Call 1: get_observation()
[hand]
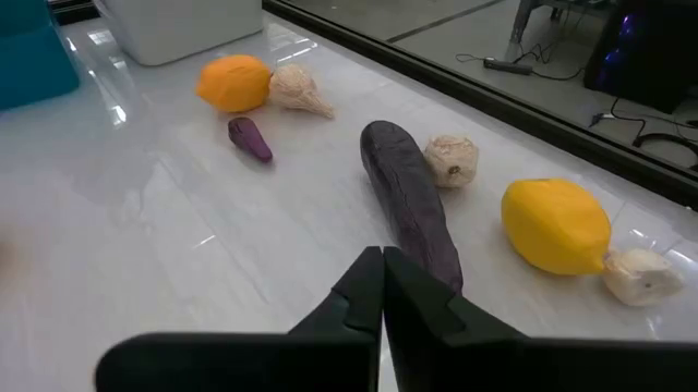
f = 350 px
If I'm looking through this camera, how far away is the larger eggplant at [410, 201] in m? 0.223 metres
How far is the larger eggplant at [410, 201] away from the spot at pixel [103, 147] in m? 0.288 metres
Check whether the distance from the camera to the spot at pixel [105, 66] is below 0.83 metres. Yes
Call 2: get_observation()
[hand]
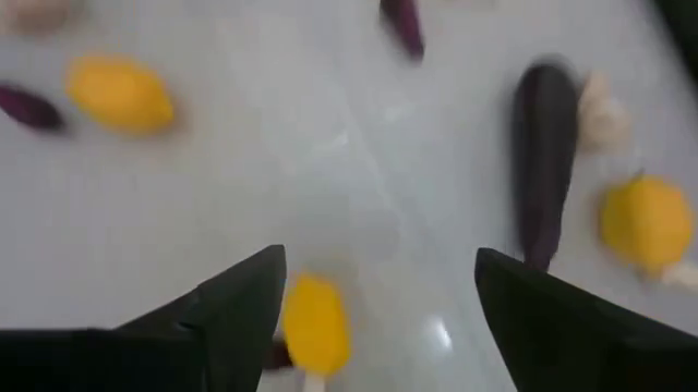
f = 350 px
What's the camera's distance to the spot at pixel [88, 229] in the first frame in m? 0.253 metres
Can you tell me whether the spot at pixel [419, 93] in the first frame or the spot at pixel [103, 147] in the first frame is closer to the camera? The spot at pixel [103, 147] in the first frame
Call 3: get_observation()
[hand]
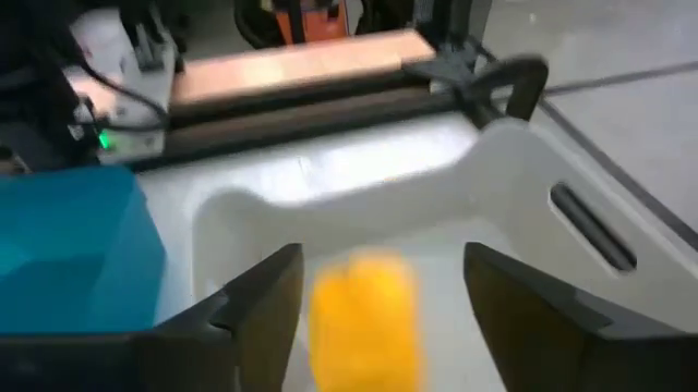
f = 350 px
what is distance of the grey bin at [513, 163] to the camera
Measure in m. 0.219 metres
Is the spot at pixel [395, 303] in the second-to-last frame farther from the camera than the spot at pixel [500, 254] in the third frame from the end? Yes
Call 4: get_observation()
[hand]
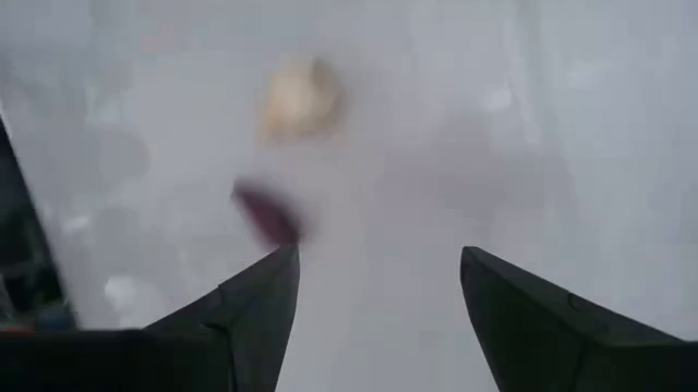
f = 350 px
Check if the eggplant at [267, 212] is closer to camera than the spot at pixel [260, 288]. No
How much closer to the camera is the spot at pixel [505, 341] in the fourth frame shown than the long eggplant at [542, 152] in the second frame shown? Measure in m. 0.169 metres
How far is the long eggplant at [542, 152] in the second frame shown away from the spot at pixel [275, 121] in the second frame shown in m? 0.198 metres
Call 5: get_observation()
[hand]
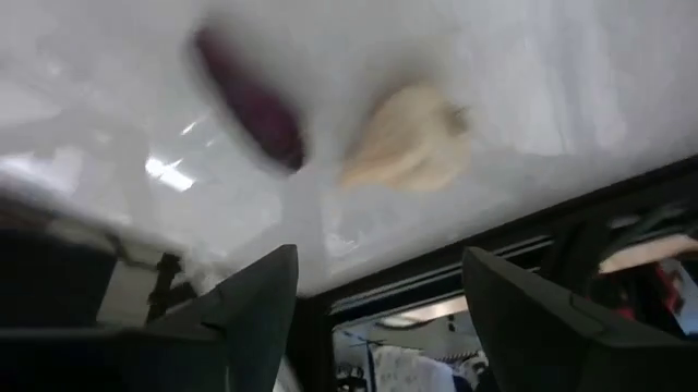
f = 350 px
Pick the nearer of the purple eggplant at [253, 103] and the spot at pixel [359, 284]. The purple eggplant at [253, 103]
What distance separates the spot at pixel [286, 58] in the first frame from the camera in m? 0.446 metres
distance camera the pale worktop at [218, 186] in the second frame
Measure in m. 0.269 metres
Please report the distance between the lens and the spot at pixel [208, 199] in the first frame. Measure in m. 0.273 metres
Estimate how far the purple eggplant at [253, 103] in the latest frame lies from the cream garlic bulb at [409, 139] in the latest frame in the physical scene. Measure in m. 0.058 metres
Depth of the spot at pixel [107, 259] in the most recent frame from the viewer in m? 0.228 metres
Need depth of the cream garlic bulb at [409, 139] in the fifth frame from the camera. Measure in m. 0.125 metres
